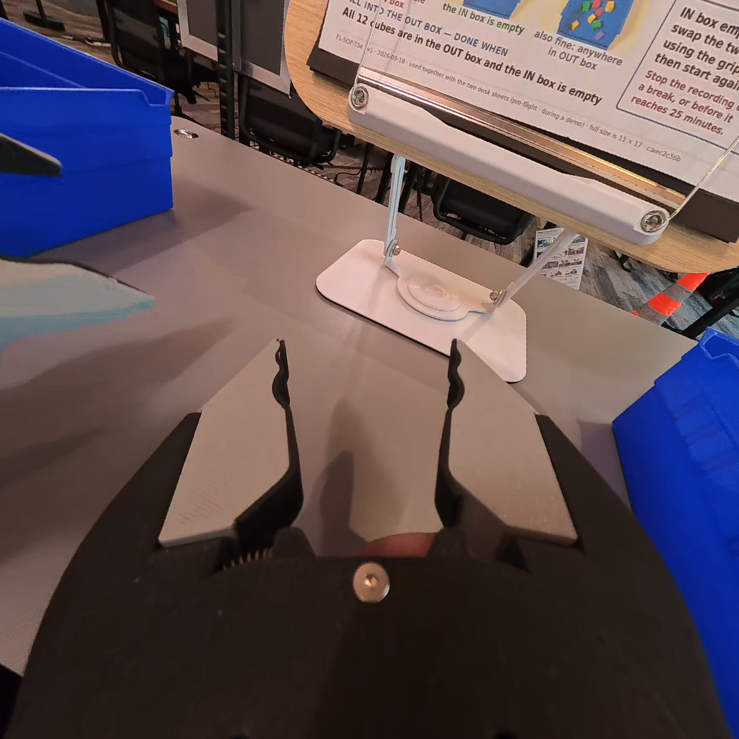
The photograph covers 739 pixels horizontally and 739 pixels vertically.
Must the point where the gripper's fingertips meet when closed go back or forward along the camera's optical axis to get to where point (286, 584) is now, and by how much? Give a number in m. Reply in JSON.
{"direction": "back", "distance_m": 0.103}

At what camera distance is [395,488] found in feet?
0.62

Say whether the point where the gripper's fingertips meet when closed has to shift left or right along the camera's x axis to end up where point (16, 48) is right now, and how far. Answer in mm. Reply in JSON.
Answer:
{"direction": "left", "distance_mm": 326}

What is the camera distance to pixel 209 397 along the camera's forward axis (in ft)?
0.65

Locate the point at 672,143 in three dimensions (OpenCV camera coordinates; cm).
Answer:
(17.2, -12.9, 17.6)

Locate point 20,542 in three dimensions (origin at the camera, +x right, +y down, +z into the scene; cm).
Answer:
(-14.4, 7.2, 12.8)

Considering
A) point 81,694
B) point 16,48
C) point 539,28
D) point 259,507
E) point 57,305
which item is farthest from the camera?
point 16,48

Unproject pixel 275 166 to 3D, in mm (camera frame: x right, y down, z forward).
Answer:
(-153, -331, 506)

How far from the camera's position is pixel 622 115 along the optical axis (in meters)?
0.18

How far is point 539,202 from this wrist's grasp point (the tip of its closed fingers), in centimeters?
14.7

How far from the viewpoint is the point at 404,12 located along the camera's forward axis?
0.19 metres

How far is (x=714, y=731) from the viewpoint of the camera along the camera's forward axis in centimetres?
3.9

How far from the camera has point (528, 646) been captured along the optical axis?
43mm

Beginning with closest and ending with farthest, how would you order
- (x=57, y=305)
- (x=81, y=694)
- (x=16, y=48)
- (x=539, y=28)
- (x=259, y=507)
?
(x=81, y=694) < (x=259, y=507) < (x=57, y=305) < (x=539, y=28) < (x=16, y=48)

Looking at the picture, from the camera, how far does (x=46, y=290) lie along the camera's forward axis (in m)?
0.10

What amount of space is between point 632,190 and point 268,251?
0.991 ft

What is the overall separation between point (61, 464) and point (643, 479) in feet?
1.18

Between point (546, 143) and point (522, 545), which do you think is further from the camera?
point (546, 143)

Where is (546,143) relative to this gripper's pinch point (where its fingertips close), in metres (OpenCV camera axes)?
(0.108, -0.123, 0.036)

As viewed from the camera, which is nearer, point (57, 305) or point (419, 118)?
point (57, 305)

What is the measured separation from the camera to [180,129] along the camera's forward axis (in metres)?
0.51

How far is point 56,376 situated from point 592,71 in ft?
1.16

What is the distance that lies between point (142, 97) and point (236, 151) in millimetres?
297

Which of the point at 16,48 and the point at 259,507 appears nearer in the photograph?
the point at 259,507

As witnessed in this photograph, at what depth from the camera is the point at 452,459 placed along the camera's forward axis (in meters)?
0.07

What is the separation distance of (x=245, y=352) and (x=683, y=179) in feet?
0.96
